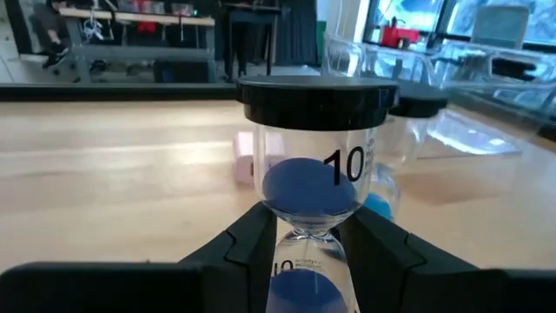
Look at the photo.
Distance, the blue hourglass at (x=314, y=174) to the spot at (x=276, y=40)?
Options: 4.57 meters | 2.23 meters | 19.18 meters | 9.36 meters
4.57 meters
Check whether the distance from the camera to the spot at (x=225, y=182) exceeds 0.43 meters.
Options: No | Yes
No
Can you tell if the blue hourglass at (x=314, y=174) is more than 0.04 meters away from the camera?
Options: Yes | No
Yes
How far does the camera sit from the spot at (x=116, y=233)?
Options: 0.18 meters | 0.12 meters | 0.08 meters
0.18 meters
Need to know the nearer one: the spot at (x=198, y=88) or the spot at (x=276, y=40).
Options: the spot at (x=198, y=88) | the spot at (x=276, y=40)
the spot at (x=198, y=88)
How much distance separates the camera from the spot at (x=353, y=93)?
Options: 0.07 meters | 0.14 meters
0.07 meters
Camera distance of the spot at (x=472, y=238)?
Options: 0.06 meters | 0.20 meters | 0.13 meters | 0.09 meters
0.20 meters
